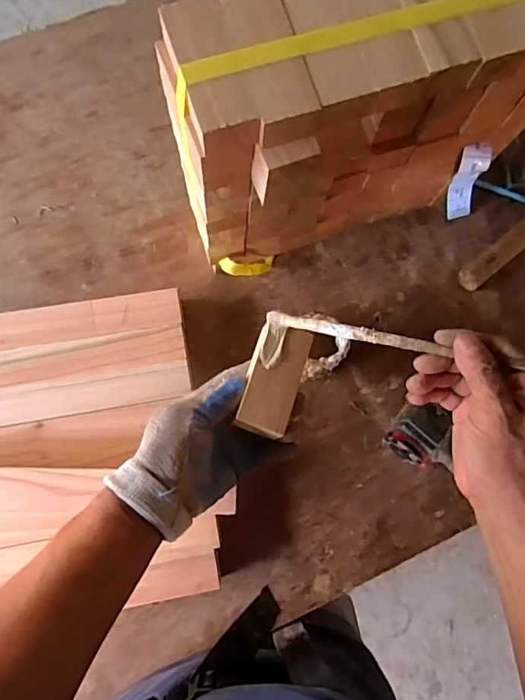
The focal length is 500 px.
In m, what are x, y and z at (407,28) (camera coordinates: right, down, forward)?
(0.107, -0.237, 0.380)

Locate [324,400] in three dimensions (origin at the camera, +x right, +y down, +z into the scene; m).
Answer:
(0.080, 0.065, 0.636)

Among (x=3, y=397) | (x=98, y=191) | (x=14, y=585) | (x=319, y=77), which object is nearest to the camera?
(x=14, y=585)

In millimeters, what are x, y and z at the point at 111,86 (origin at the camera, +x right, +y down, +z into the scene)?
(-207, -359, 710)

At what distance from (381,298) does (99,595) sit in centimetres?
48.2

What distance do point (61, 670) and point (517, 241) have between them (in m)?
0.692

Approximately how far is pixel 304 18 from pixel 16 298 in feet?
1.552

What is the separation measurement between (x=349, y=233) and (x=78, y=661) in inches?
22.11

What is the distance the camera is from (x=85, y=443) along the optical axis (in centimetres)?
57.4

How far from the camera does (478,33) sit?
38.3 cm

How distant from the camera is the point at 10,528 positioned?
564mm

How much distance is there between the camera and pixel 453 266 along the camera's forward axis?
26.81 inches

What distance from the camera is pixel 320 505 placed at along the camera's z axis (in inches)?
23.97

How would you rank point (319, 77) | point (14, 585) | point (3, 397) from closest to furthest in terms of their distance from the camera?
1. point (14, 585)
2. point (319, 77)
3. point (3, 397)

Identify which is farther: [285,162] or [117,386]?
[117,386]

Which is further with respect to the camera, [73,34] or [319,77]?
[73,34]

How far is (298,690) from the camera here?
1.132 ft

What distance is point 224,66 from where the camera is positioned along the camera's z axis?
36.9cm

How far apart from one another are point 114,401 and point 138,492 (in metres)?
0.219

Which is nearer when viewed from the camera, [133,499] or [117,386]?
[133,499]

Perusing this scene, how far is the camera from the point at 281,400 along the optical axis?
1.441ft

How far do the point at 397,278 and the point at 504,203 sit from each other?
0.197 metres

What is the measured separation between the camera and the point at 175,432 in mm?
399
